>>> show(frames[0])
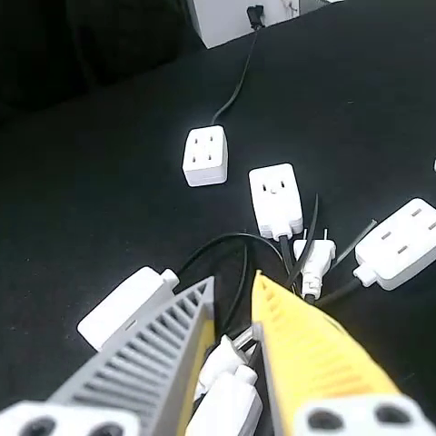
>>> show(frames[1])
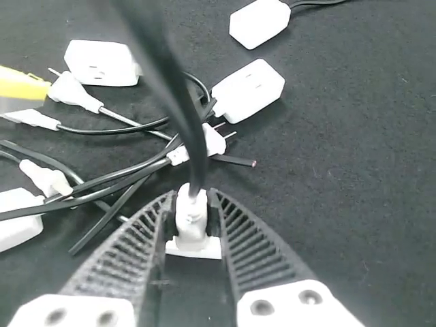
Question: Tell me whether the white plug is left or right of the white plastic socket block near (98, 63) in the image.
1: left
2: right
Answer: 2

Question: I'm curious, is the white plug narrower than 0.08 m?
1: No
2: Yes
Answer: 2

